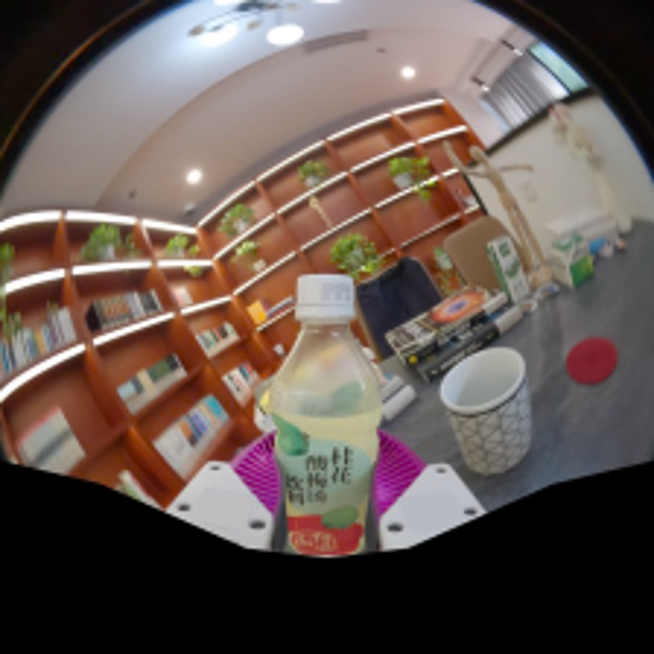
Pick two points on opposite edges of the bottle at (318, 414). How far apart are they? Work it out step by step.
Real span ≈ 4.6 cm
Edges: (272, 414), (381, 414)
Span in the image = 381 - 272 = 109 px
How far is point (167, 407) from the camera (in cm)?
136.3
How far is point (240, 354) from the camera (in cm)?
254.4
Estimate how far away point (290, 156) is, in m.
2.106
